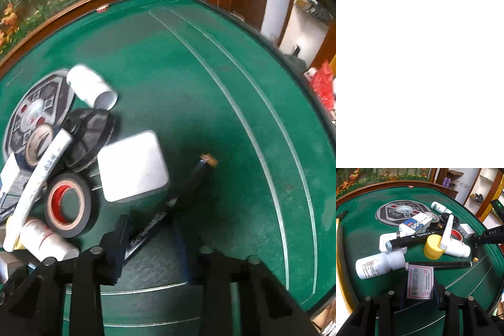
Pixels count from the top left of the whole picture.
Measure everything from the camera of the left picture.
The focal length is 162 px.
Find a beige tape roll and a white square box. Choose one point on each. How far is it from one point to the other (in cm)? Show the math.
Beige tape roll: at (38, 146), depth ~ 17.8 cm
White square box: at (133, 168), depth ~ 13.2 cm
Gap in the image plane ~ 14.3 cm
Depth gap = 17.8 - 13.2 = 4.6 cm
Distance = sqrt(gap in the image plane**2 + depth gap**2) = sqrt(14.3**2 + 4.6**2) = 15.0 cm
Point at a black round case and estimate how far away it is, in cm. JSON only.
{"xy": [90, 139], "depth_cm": 15.1}
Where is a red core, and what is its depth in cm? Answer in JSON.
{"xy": [68, 204], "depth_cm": 15.7}
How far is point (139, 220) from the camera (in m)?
0.14
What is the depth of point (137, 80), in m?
0.18
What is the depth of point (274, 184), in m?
0.12
